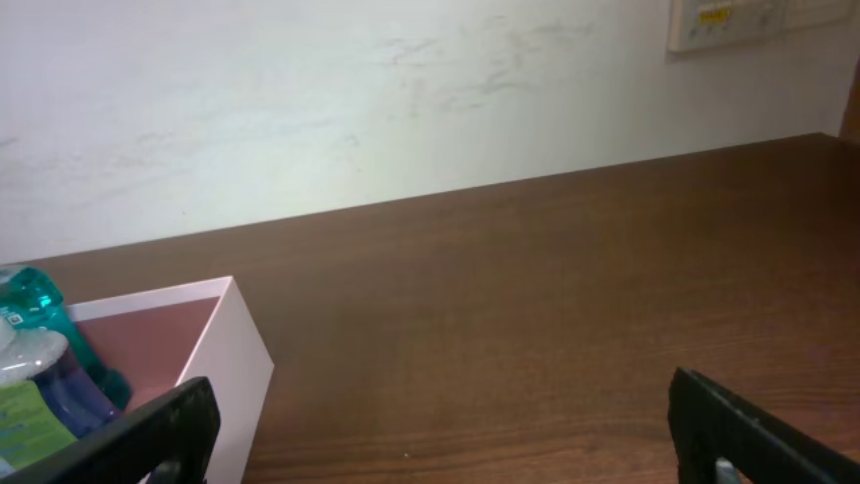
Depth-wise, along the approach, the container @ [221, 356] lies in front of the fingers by 14.5 centimetres.
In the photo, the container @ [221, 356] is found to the left of the gripper.
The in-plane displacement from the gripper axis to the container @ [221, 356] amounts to 13.0 centimetres to the left and 10.9 centimetres down.
